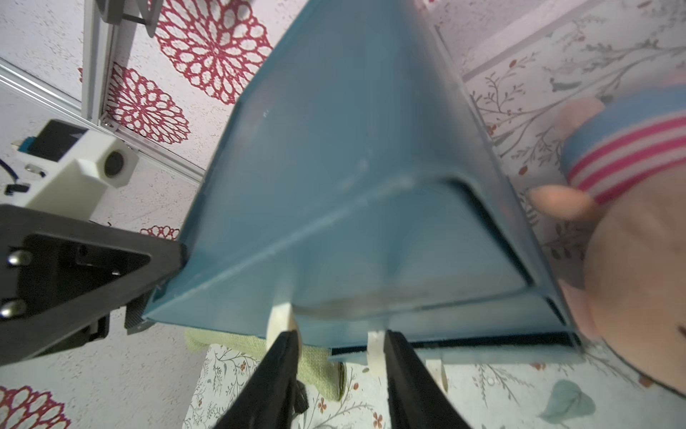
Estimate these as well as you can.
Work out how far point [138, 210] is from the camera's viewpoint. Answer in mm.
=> 607 mm
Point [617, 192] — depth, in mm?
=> 141 mm
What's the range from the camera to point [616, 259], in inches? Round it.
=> 5 in
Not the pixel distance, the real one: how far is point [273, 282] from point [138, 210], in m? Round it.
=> 0.71 m
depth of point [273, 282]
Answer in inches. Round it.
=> 4 in
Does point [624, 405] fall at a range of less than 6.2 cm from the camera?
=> no
